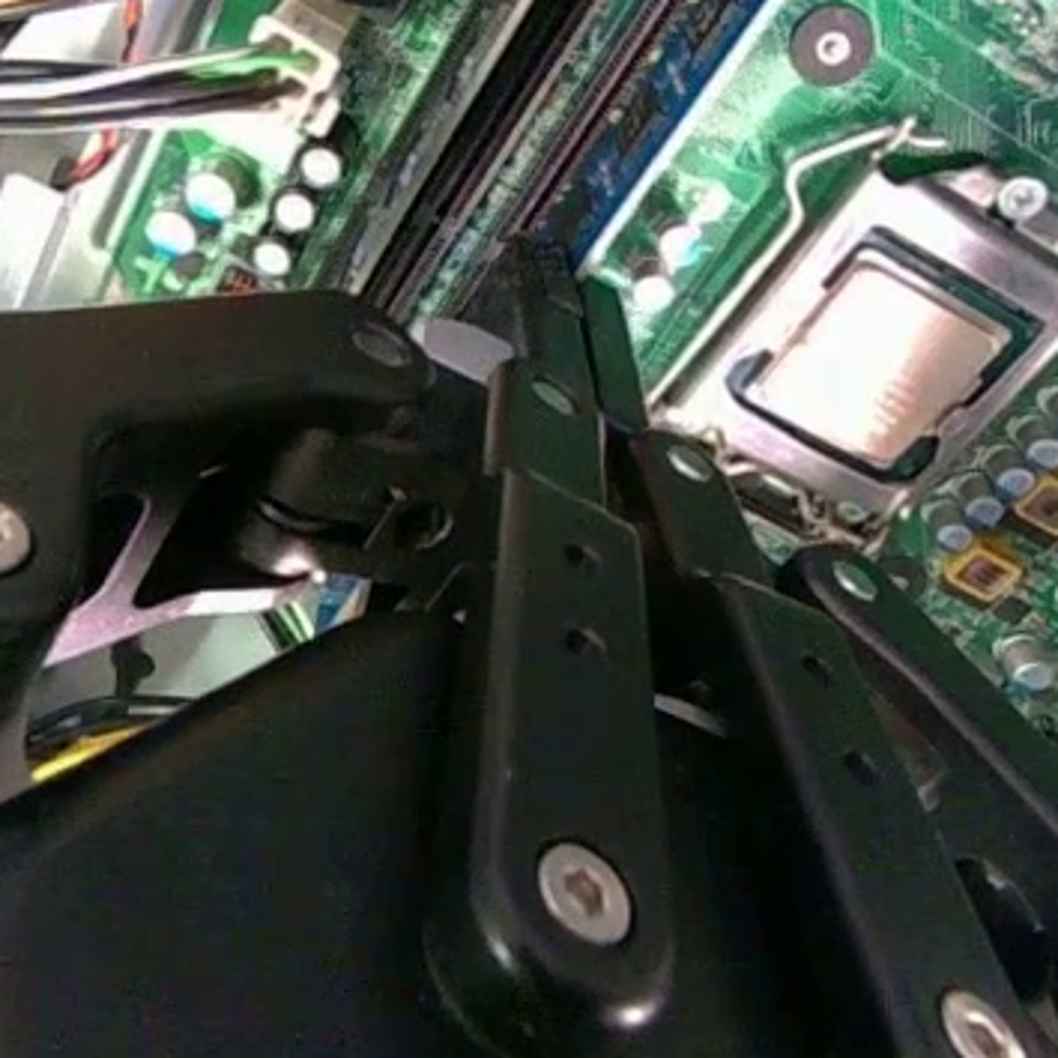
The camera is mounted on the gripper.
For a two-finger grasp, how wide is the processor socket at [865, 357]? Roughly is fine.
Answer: About 6 centimetres, judging by the image.
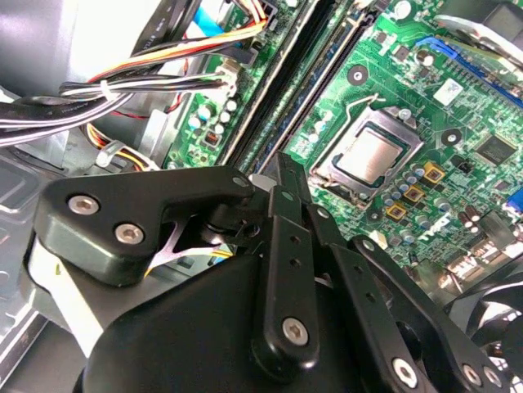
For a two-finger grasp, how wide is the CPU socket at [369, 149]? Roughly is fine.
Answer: About 7 centimetres, judging by the image.
